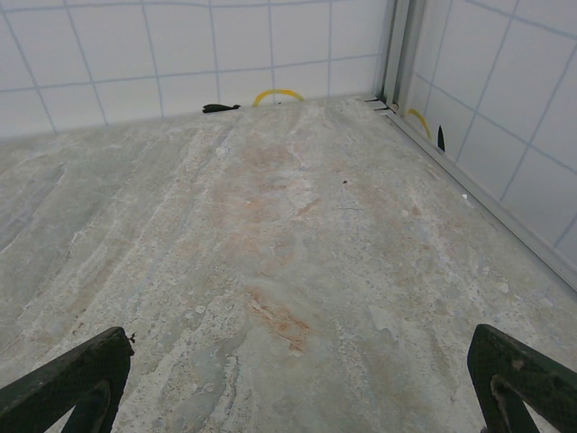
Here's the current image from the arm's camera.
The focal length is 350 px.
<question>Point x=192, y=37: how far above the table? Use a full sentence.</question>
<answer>Point x=192, y=37 is 75 mm above the table.</answer>
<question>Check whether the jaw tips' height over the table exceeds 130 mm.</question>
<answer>No</answer>
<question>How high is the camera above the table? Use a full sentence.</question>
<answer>The camera is 186 mm above the table.</answer>
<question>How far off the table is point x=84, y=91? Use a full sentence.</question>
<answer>Relative to the table, the height of point x=84, y=91 is 27 mm.</answer>
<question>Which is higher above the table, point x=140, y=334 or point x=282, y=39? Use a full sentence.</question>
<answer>Of point x=140, y=334 and point x=282, y=39, point x=282, y=39 is higher.</answer>
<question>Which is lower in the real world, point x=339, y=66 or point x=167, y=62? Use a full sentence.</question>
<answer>The one that's lower is point x=339, y=66.</answer>
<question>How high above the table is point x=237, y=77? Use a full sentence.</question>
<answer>Measured up from the table, point x=237, y=77 is at 23 mm.</answer>
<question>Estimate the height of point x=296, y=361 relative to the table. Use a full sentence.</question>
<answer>Relative to the table, the height of point x=296, y=361 is 0 mm.</answer>
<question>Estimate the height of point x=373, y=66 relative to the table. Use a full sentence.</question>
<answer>Measured up from the table, point x=373, y=66 is at 20 mm.</answer>
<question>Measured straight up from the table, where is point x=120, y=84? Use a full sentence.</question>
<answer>Point x=120, y=84 is 30 mm above the table.</answer>
